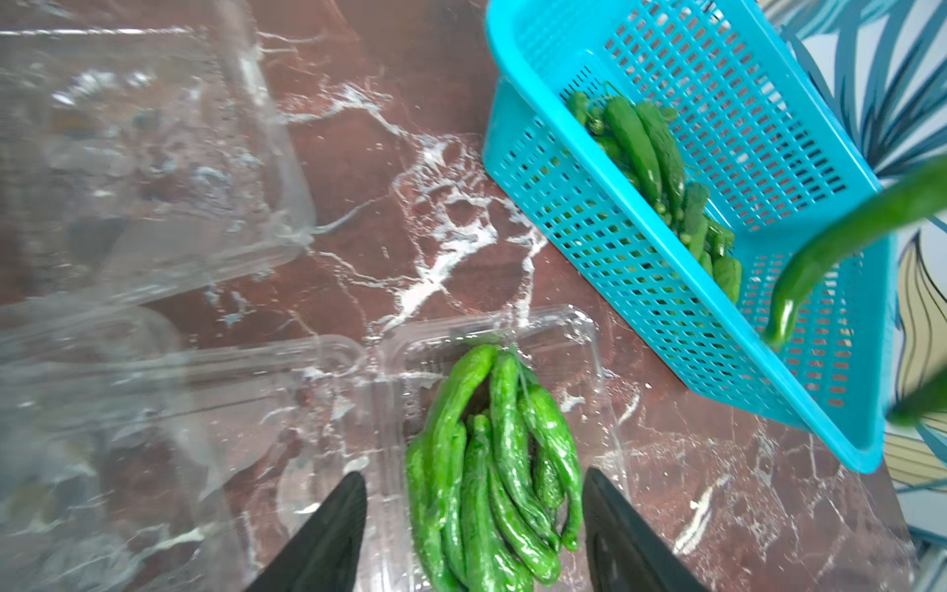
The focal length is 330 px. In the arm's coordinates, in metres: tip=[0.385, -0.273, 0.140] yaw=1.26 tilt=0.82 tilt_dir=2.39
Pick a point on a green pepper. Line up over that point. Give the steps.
Green pepper: at (540, 412)
Spot straight below the gripper: (389, 432)
Error right in the picture ≈ 0.080 m
Error up in the picture ≈ 0.011 m
Picture right, in the arm's axes = (cos(yaw), sin(yaw)) = (cos(1.26), sin(1.26)) = (0.306, 0.952)
Picture up, in the arm's axes = (-sin(yaw), cos(yaw)) = (-0.952, 0.306)
Move = error right × picture right + error up × picture up = 0.080 × (0.306, 0.952) + 0.011 × (-0.952, 0.306) = (0.014, 0.080) m
Target = tip + move = (0.385, -0.273) + (0.014, 0.080) = (0.399, -0.193) m
Length of the move = √(0.014² + 0.080²) = 0.081 m
Lined up before moving (within 0.02 m)? 0.081 ≥ 0.02, so no
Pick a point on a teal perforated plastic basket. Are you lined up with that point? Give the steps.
Teal perforated plastic basket: at (702, 58)
Spot straight below the gripper: (389, 432)
Error right in the picture ≈ 0.253 m
Error up in the picture ≈ 0.303 m
Picture right, in the arm's axes = (cos(yaw), sin(yaw)) = (cos(1.26), sin(1.26)) = (0.306, 0.952)
Picture up, in the arm's axes = (-sin(yaw), cos(yaw)) = (-0.952, 0.306)
Move = error right × picture right + error up × picture up = 0.253 × (0.306, 0.952) + 0.303 × (-0.952, 0.306) = (-0.211, 0.334) m
Target = tip + move = (0.385, -0.273) + (-0.211, 0.334) = (0.174, 0.061) m
Length of the move = √((-0.211)² + 0.334²) = 0.395 m
Lined up (within 0.02 m)? 0.395 ≥ 0.02, so no
